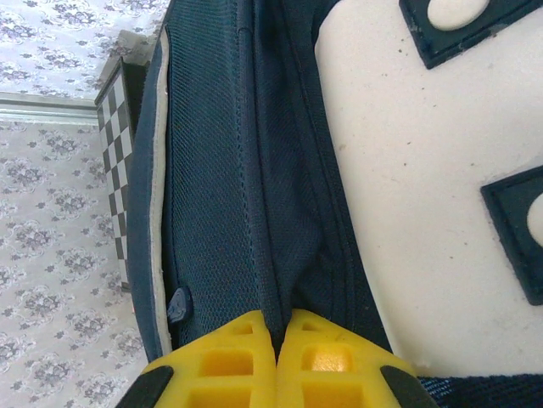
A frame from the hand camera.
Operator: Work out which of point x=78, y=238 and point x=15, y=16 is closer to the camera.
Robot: Point x=15, y=16.
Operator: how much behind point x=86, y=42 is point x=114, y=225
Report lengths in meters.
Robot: About 0.095 meters.
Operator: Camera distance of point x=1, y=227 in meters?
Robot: About 0.551 meters.
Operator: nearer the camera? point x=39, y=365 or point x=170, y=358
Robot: Point x=170, y=358.
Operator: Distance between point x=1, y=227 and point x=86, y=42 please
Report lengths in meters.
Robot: About 0.338 meters.
